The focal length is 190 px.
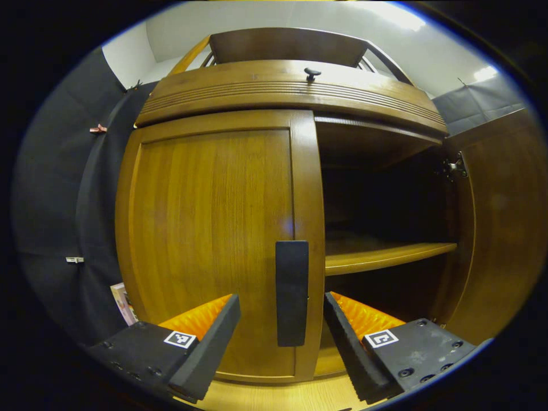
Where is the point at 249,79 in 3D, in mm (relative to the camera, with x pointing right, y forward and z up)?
(-35, 191, 195)

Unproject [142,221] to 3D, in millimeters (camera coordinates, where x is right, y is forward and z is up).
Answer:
(-154, 174, -21)

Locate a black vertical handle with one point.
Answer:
(291,292)

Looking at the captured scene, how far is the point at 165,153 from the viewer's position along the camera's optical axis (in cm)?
18.3

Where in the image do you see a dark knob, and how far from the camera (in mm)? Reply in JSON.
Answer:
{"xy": [311, 72], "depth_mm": 182}

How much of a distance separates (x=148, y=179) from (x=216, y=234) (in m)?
0.115

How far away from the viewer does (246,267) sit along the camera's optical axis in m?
0.170

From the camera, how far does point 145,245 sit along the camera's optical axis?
171mm

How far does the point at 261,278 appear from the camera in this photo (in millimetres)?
168

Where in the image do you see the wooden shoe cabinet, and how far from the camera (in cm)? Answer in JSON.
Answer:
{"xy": [287, 91], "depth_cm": 18.7}

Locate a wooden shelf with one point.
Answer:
[384,254]

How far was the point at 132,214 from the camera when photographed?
17.3 centimetres

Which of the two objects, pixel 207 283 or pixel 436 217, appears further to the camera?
pixel 436 217

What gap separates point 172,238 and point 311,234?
0.478 ft

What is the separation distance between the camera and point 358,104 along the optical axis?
189 millimetres

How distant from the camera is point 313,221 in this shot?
172 millimetres

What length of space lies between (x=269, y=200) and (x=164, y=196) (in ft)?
0.389

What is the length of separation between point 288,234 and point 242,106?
0.174 metres

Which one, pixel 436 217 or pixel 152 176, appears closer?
pixel 152 176

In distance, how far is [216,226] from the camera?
6.89 inches

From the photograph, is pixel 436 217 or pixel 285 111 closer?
pixel 285 111
